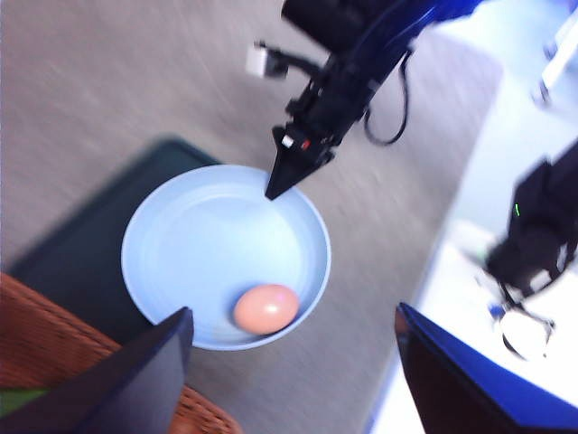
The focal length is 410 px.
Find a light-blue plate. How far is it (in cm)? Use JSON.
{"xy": [207, 245], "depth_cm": 45.0}
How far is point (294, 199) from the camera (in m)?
0.475
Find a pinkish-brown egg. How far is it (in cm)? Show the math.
Position in the image: (265, 308)
Opposite edges: (233, 309), (298, 309)
Apparent size = 298 - 233 = 65 px
True size ≈ 6.2 cm
Depth = focal length × true size / apparent size = 410 × 6.2 / 65 = 39.1 cm
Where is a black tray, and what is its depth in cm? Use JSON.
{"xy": [81, 235], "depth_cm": 46.1}
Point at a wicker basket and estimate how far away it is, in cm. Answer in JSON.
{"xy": [36, 334], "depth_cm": 36.5}
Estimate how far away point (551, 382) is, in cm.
44.8
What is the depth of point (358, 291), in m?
0.481
